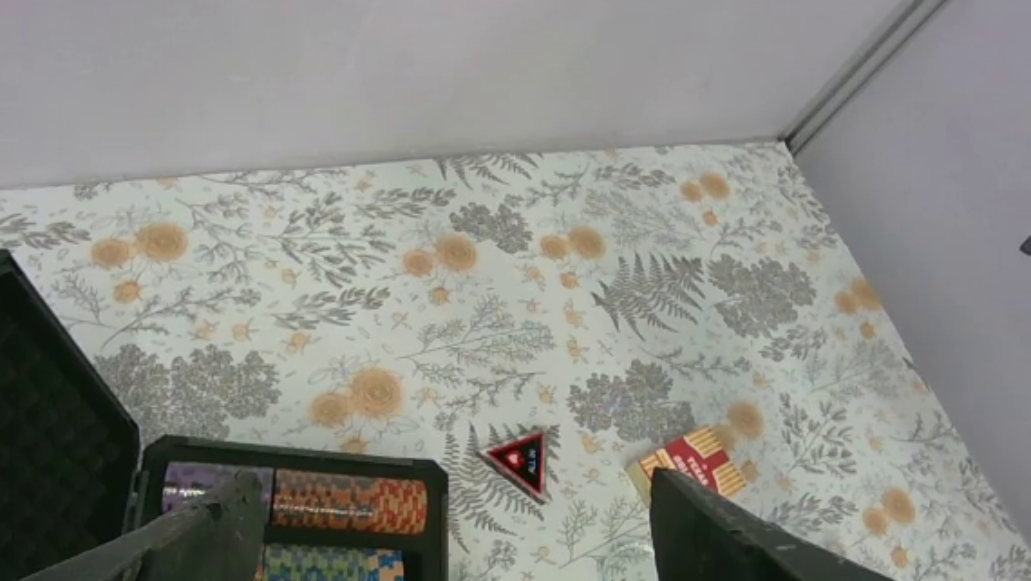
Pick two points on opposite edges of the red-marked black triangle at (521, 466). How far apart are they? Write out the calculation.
Actual size ≈ 4.6 cm
Endpoints: (492, 466), (545, 466)
Size in pixels = 545 - 492 = 53 px
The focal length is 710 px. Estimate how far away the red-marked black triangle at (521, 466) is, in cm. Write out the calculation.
Depth = focal length · actual size / size in pixels = 710 · 4.6 / 53 = 61.6 cm
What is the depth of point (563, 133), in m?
0.77
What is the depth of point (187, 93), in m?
0.55
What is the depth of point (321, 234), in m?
0.64
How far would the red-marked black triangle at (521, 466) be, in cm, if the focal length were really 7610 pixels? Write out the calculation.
Depth = focal length · actual size / size in pixels = 7610 · 4.6 / 53 = 660.5 cm
